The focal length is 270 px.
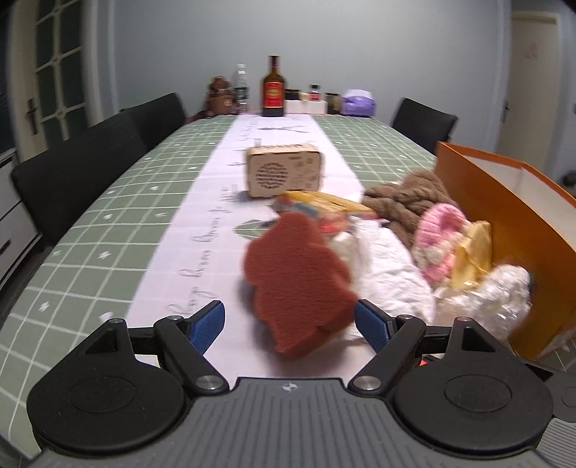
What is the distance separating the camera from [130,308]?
0.23 m

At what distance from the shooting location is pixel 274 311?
0.633ft

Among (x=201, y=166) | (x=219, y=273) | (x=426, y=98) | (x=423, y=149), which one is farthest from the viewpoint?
(x=426, y=98)

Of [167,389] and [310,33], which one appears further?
[310,33]

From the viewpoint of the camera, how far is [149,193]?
1.388 feet

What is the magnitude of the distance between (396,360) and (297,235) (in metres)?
0.16

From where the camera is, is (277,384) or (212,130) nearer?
(277,384)

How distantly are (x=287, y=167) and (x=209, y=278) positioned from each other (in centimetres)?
20.8

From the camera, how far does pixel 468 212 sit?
0.27 m

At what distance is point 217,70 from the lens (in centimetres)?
99.8

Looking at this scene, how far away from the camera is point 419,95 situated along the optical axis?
1090mm

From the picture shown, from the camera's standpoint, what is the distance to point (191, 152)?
1.986ft

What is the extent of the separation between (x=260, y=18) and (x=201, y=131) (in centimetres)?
63.9

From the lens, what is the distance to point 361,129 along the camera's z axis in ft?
2.83

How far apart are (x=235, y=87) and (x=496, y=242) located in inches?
45.61

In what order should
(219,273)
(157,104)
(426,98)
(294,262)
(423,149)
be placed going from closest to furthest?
(294,262)
(219,273)
(423,149)
(157,104)
(426,98)

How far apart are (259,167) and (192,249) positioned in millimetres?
157

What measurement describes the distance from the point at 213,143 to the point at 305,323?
62.6 cm

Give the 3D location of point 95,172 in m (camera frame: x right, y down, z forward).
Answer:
(-0.404, -0.141, 0.442)

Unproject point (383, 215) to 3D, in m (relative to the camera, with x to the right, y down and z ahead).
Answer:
(0.106, -0.027, 0.291)

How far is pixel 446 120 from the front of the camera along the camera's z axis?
66.6 cm

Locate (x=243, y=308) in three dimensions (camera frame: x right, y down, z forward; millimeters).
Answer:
(-42, 62, 237)

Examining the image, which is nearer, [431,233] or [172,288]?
[431,233]
